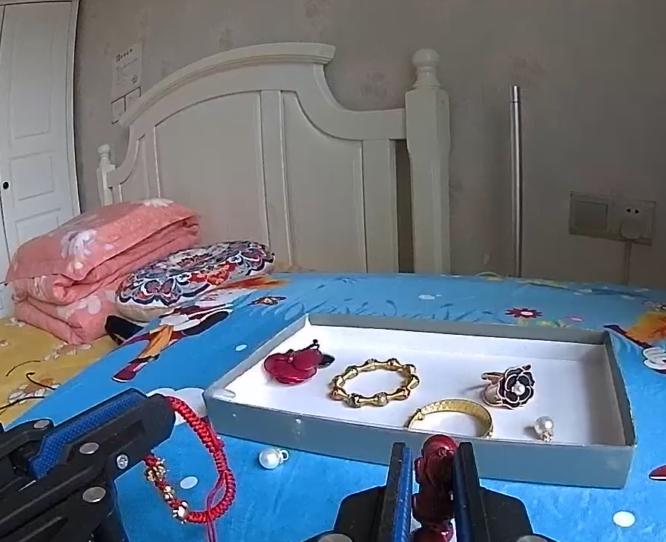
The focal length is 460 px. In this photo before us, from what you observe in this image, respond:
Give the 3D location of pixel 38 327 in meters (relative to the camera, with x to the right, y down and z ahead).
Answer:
(-0.990, 0.133, 1.288)

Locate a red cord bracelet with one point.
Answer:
[196, 472]

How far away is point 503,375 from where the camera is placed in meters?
0.304

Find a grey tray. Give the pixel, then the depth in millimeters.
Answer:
[537,462], 222 millimeters

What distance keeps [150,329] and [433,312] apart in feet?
1.223

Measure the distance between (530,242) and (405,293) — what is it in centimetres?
45.9

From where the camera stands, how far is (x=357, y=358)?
0.414 m

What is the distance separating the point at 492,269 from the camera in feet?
3.216

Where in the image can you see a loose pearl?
[271,459]

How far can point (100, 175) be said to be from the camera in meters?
1.849

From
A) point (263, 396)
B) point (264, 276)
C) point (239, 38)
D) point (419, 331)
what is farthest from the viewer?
point (239, 38)

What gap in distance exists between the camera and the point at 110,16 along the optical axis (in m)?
1.772

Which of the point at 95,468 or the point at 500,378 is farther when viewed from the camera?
the point at 500,378

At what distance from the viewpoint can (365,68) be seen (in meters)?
1.064

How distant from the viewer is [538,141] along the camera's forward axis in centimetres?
86.0

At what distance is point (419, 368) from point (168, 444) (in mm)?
220

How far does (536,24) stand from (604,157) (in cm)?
32.3

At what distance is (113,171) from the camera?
1.791 meters

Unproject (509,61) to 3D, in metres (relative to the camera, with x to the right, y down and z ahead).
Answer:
(0.348, -0.461, 0.857)

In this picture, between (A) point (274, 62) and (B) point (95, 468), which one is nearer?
(B) point (95, 468)
